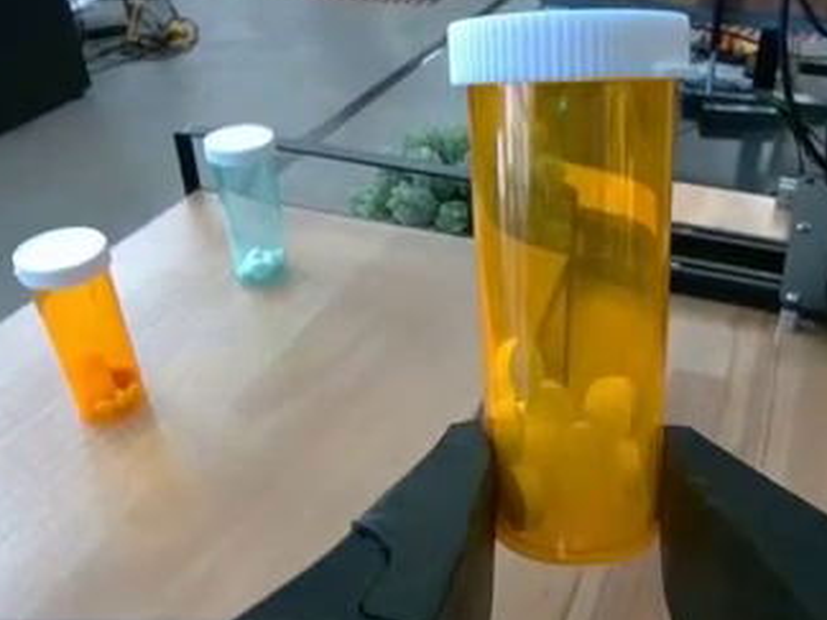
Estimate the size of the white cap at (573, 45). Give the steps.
Actual span ~ 2.5 cm
Endpoints: (450, 50), (687, 41)
Apparent span = sqrt((687 - 450)**2 + (50 - 41)**2) = 237 px
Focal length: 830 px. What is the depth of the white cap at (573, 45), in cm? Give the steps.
Depth = focal length * actual span / apparent span = 830 * 2.5 / 237 = 8.8 cm
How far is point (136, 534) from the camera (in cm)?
23.7
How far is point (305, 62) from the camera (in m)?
3.634
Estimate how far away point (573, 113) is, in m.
0.086
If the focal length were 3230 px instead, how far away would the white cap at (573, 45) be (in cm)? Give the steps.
Depth = focal length * actual span / apparent span = 3230 * 2.5 / 237 = 34.1 cm
